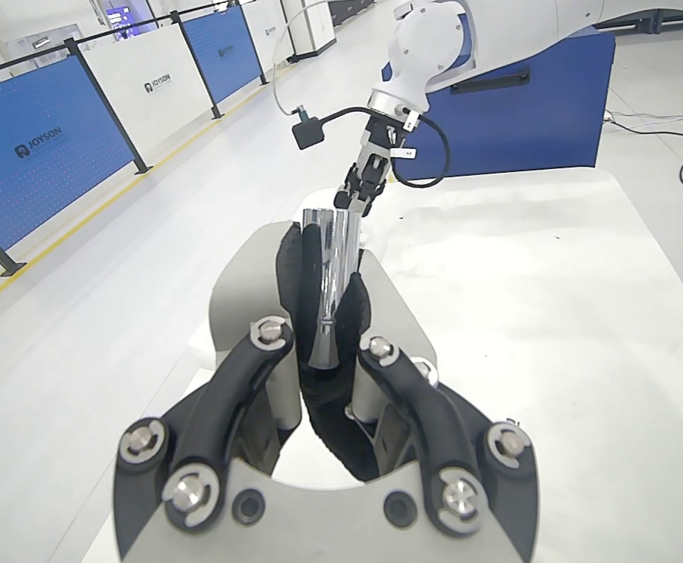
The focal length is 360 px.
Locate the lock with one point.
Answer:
[334, 276]

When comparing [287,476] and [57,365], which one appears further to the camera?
[57,365]

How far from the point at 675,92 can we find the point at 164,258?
327.0 cm

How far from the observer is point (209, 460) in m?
0.067

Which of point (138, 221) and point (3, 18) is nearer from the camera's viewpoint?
point (138, 221)

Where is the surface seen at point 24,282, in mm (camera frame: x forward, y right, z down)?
(2198, -2092, 15)

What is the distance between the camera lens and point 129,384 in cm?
133.8

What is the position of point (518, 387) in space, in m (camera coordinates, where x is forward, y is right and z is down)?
(0.375, 0.181, 0.108)

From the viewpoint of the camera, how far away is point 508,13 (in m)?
0.362

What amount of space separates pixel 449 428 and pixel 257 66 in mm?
5852

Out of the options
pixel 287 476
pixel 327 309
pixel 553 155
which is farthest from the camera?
pixel 553 155

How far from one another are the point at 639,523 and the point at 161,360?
4.830 feet

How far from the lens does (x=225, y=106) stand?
4391mm

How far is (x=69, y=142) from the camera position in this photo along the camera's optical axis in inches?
103.60

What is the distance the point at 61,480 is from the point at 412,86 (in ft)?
4.858

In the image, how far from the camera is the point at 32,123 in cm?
236.5

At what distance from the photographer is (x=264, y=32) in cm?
496.7

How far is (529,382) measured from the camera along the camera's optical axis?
14.85 inches
